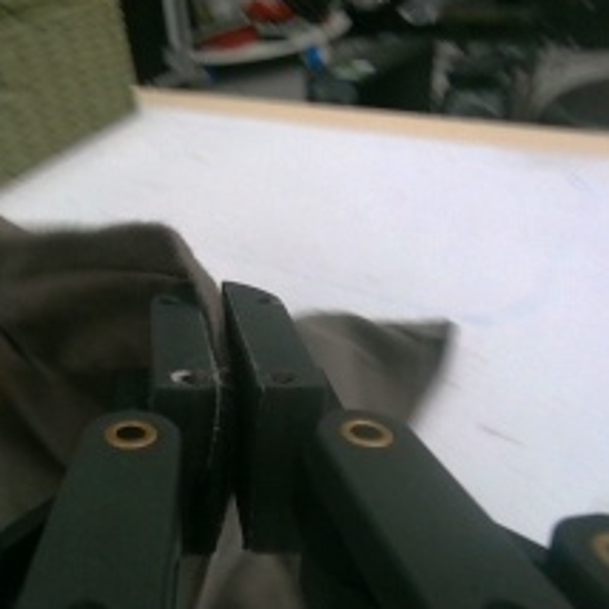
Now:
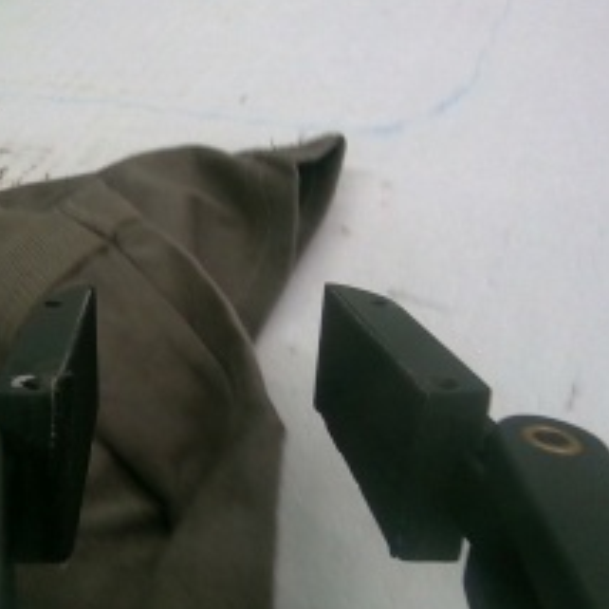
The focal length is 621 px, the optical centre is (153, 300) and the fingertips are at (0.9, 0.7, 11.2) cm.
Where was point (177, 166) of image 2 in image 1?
[339, 326]
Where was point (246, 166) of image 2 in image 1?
[385, 331]
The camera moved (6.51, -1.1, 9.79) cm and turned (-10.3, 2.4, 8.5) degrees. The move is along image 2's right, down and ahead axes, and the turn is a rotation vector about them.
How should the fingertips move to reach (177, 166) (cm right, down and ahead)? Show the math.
In image 1: (339, 326)
Lens distortion: small
With the camera's turn undone = (339, 326) rotated by (10.3, -2.4, -8.5) degrees = (307, 188)
Shift in x = 307 - 177 = 130 px
Pixels from centre = 307 - 153 = 154 px
Depth = (focal length * move right - pixels from centre * move ahead) / shift = (621 * 6.51 - 154 * 9.79) / 130 = (4042.71 - 1507.66) / 130 = 2535.05 / 130 = 19.5 cm
Right of the camera = (x - centre x) * depth / focal length = (177 - 153) * 19.5 / 621 = 0.8 cm
Down from the camera = (y - centre y) * depth / focal length = (166 - 300) * 19.5 / 621 = -4.2 cm
From the fingertips = (right, down, depth) - fingertips = (0.8, -4.2, 19.5) - (0.9, 0.7, 11.2) = (-0.1, -4.9, 8.3) cm
Would the fingertips close on that exact spot? no
